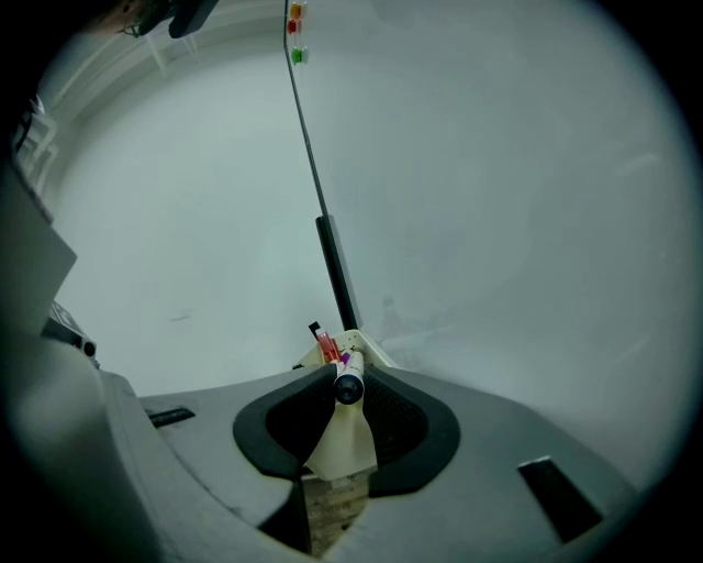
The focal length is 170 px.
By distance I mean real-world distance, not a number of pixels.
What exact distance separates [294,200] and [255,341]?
1.951 feet

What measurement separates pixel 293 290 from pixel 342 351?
19.23 inches

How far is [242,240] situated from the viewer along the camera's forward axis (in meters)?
0.573

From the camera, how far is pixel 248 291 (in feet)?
1.915

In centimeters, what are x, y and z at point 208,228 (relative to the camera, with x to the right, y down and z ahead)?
(-57.8, -20.9, 52.8)

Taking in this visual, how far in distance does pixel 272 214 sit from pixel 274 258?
0.179 m

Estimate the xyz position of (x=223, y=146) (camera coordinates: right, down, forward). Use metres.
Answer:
(-0.585, -0.607, 0.517)

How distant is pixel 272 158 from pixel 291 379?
0.836 meters

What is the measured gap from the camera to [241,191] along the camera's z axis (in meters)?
0.561

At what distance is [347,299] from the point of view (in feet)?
0.737

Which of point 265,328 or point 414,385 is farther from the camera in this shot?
point 265,328

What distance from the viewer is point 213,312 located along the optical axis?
1.781 feet

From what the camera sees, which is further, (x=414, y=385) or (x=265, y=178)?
(x=265, y=178)

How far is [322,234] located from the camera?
0.764 ft

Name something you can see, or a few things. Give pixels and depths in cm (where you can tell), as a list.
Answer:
- whiteboard marker [349, 384]: 9.4 cm
- black stand [334, 268]: 22.9 cm
- cream marker tray [345, 445]

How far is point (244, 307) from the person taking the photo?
579mm

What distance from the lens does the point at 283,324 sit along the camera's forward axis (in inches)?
24.52

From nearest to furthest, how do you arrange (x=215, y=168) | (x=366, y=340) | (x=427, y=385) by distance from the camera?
(x=427, y=385), (x=366, y=340), (x=215, y=168)
